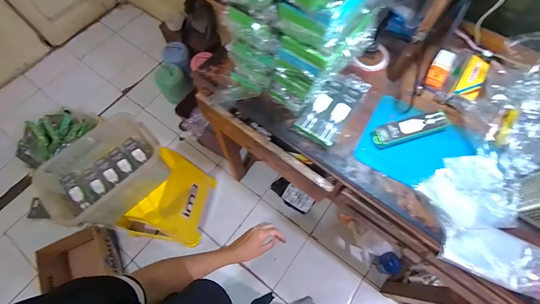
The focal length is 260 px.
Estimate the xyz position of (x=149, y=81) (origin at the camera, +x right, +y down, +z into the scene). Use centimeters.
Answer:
(-67.1, -39.3, 146.7)

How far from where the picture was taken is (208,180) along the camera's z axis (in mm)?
1154

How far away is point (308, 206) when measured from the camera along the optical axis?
126.4cm

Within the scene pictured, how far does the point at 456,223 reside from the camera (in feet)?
1.636

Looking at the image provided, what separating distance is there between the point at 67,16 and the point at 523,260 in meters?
2.140

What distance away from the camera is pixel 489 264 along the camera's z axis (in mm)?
470

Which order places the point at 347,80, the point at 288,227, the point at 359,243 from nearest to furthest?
the point at 347,80, the point at 359,243, the point at 288,227

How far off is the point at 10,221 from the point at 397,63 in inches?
62.84

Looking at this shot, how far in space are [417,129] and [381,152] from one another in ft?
0.297

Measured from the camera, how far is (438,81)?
60.4 centimetres

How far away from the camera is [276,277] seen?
115.9cm

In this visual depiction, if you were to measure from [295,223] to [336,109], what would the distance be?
78.1 centimetres

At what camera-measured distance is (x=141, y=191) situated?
2.682ft

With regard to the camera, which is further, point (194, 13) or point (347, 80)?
point (194, 13)

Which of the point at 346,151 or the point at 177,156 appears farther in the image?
the point at 177,156

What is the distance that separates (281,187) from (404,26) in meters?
0.853

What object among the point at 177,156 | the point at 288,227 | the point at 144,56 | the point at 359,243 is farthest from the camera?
the point at 144,56

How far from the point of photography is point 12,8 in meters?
1.375

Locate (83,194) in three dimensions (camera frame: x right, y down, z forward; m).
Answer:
(-0.525, 0.120, 0.744)

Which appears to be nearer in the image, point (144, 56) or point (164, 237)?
point (164, 237)

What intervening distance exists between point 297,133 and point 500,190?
41.5 centimetres

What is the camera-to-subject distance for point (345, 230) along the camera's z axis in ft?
3.993

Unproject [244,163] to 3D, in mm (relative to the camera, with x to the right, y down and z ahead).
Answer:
(-127, 59, 1324)
